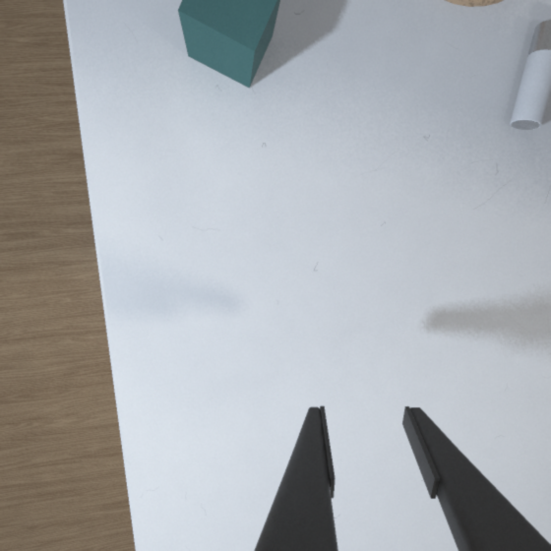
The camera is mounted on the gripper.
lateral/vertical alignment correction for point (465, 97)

2.6 inches to the right, 4.3 inches up

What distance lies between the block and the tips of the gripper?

6.1 inches

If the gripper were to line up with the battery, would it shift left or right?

Right

